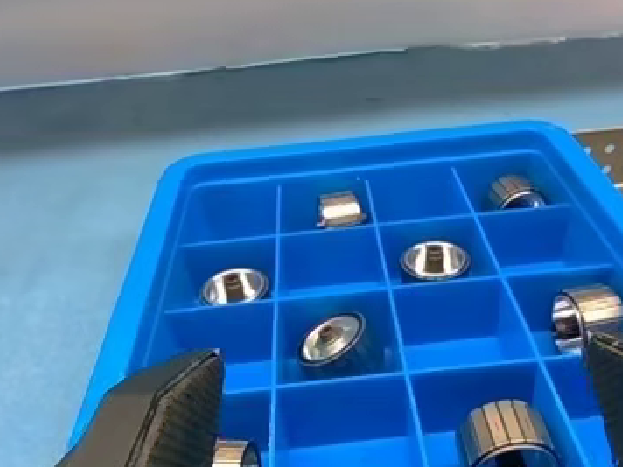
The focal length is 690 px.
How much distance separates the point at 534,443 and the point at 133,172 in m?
0.398

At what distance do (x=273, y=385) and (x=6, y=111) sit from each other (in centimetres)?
52.9

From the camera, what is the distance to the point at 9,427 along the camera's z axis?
321 millimetres

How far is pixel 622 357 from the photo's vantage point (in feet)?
0.298

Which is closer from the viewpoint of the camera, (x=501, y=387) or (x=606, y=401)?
(x=606, y=401)

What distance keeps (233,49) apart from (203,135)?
0.155 meters

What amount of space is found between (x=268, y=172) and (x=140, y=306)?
0.436 feet

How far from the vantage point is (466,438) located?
247 millimetres

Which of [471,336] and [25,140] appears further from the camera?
[25,140]

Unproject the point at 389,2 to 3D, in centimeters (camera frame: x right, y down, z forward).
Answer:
(7.8, -22.8, 68.6)

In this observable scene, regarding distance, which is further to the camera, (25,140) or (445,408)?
(25,140)

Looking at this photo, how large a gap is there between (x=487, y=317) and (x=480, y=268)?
0.028 m

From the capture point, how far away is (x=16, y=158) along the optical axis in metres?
0.583

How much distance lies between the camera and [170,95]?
0.669 m

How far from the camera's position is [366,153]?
0.385 m

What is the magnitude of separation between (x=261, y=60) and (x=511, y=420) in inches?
21.42

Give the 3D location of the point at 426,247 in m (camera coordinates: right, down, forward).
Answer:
(0.057, 0.007, 0.340)

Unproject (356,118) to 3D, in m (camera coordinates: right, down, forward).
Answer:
(0.039, -0.098, 0.589)

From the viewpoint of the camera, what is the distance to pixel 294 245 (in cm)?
34.9

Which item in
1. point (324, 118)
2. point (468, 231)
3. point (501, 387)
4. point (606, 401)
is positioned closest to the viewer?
point (606, 401)

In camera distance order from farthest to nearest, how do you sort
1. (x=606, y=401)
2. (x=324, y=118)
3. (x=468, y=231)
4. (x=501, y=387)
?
(x=324, y=118), (x=468, y=231), (x=501, y=387), (x=606, y=401)

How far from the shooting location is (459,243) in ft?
1.137

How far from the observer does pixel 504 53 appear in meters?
0.690
